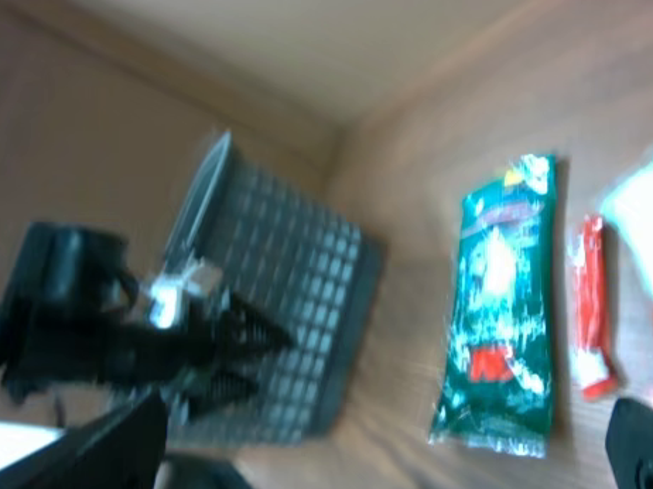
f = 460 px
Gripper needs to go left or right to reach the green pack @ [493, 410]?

Right, as far as I can tell.

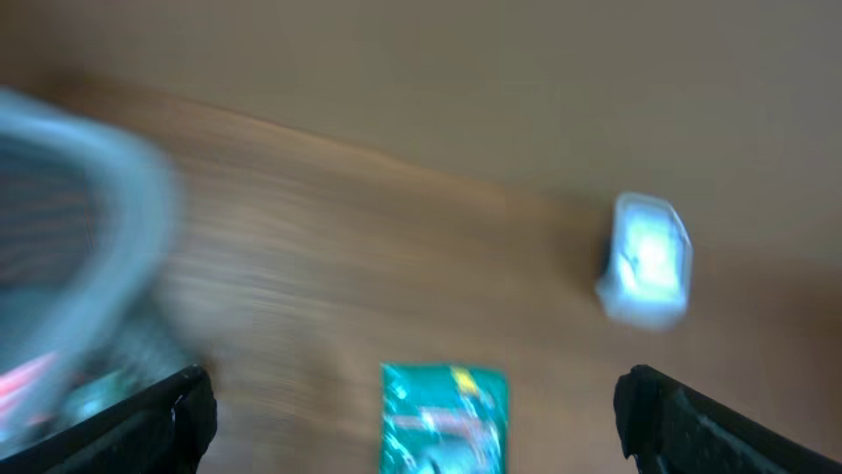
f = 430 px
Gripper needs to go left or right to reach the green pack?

Right, as far as I can tell.

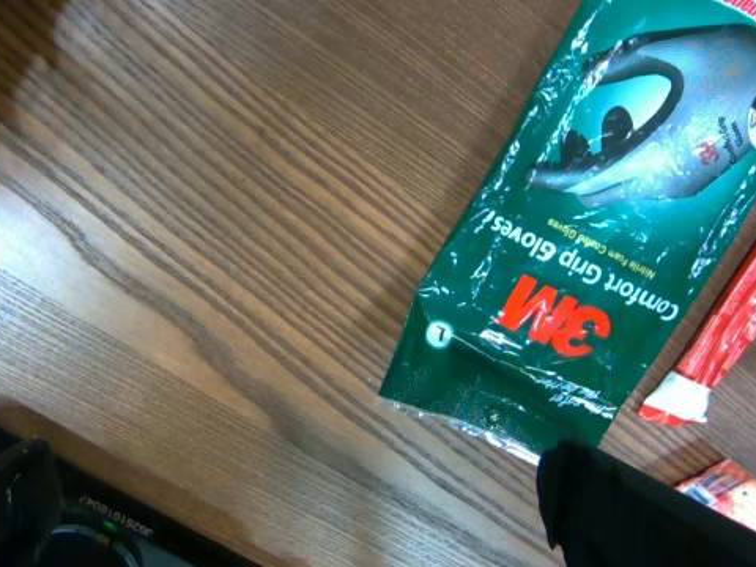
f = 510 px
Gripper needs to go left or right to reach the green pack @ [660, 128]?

Right, as far as I can tell.

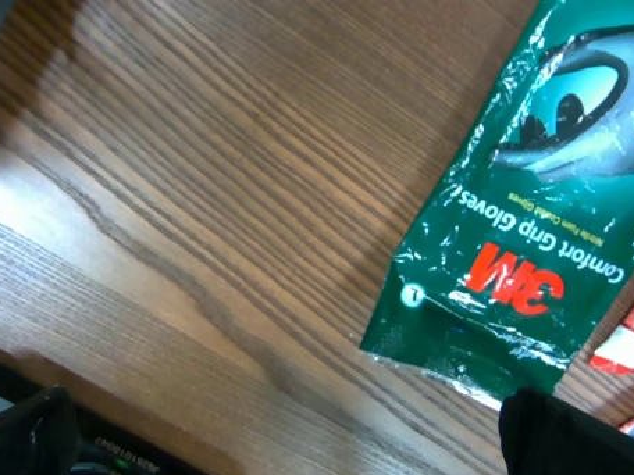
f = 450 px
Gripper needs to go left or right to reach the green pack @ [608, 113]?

Right, as far as I can tell.

